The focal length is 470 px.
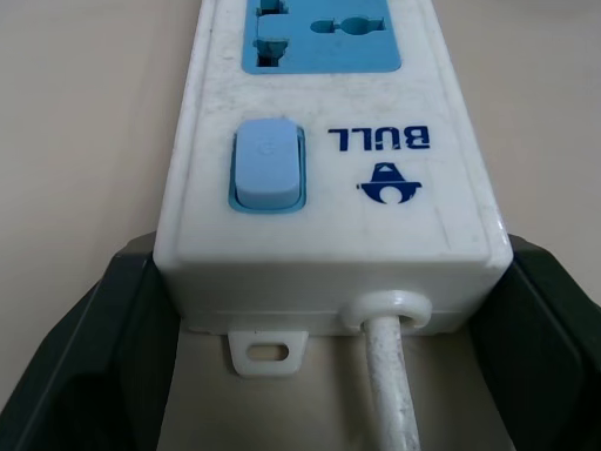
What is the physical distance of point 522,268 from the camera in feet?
0.244

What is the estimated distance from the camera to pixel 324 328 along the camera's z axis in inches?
3.58

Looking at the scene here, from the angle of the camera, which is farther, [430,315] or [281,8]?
[281,8]

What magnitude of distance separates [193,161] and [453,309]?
0.175 ft

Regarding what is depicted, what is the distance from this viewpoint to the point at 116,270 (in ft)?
0.240

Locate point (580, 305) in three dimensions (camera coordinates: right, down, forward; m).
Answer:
(0.039, 0.011, 0.067)

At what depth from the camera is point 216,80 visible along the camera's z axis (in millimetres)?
95

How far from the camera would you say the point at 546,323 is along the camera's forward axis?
67mm

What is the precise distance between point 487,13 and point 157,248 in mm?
148

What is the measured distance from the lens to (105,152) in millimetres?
129

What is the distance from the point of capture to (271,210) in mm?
76

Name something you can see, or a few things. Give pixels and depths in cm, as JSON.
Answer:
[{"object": "blue switch", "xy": [268, 166], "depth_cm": 7.6}]

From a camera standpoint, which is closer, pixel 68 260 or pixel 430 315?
pixel 430 315

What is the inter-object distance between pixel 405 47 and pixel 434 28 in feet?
0.036

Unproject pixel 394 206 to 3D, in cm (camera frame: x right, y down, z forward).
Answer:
(1.5, -0.3, 7.6)

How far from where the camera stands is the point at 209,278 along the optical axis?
0.244ft

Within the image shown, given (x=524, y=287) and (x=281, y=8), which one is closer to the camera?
(x=524, y=287)
